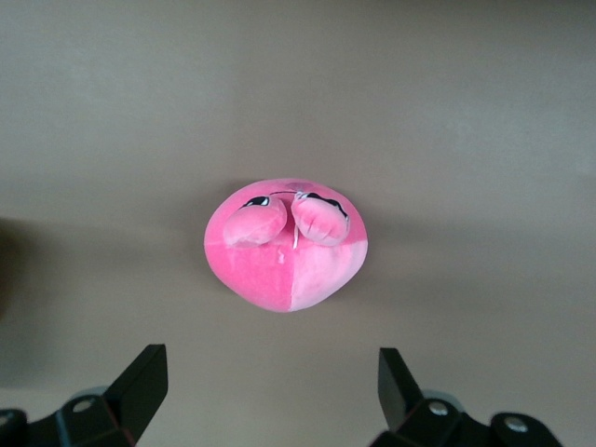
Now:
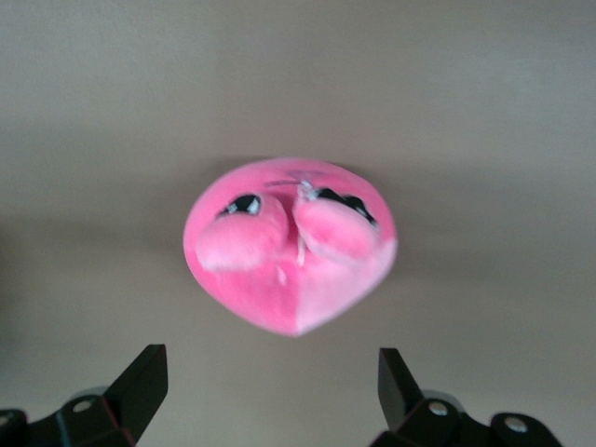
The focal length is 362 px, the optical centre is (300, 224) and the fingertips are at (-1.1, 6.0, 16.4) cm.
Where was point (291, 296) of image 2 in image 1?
[288, 274]
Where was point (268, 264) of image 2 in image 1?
[272, 246]
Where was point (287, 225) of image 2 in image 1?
[286, 218]
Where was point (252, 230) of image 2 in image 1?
[265, 215]
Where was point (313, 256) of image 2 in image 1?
[304, 242]
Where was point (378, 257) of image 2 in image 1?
[352, 249]
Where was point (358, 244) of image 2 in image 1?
[334, 225]
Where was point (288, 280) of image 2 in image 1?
[286, 260]
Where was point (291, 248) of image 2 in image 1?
[289, 237]
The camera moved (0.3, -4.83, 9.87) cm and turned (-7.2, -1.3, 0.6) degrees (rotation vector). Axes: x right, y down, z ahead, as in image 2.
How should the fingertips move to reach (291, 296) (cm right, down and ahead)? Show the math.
Same point in image 1: (288, 274)
Lens distortion: small
Without the rotation = (288, 274) rotated by (7.2, 1.3, -0.6) degrees = (297, 228)
Disparity in y = 228 - 296 = -68 px
Pixels from centre = 228 - 224 = 4 px
Depth = (focal length · move down - pixels from centre · move ahead) / disparity = (362 · (-4.83) - 4 · 9.87) / (-68) = (-1748.46 - 39.48) / (-68) = -1787.94 / (-68) = 26.3 cm
Right of the camera = (x - centre x) · depth / focal length = (291 - 300) · 26.3 / 362 = -0.7 cm
Down from the camera = (y - centre y) · depth / focal length = (296 - 224) · 26.3 / 362 = 5.2 cm
From the fingertips = (right, down, depth) - fingertips = (-0.7, 5.2, 26.3) - (-1.1, 6.0, 16.4) = (0.4, -0.8, 9.9) cm
Between the fingers? no
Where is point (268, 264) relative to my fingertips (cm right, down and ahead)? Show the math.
Same point in image 1: (272, 246)
Lens distortion: small
Without the rotation = (272, 246) rotated by (7.2, 1.3, -0.6) degrees = (280, 201)
Disparity in y = 201 - 264 = -63 px
Pixels from centre = 201 - 224 = -23 px
Depth = (focal length · move down - pixels from centre · move ahead) / disparity = (362 · (-4.83) - (-23) · 9.87) / (-63) = (-1748.46 - (-227.01)) / (-63) = -1521.45 / (-63) = 24.2 cm
Right of the camera = (x - centre x) · depth / focal length = (268 - 300) · 24.2 / 362 = -2.1 cm
Down from the camera = (y - centre y) · depth / focal length = (264 - 224) · 24.2 / 362 = 2.7 cm
From the fingertips = (right, down, depth) - fingertips = (-2.1, 2.7, 24.2) - (-1.1, 6.0, 16.4) = (-1.0, -3.3, 7.8) cm
Between the fingers? no
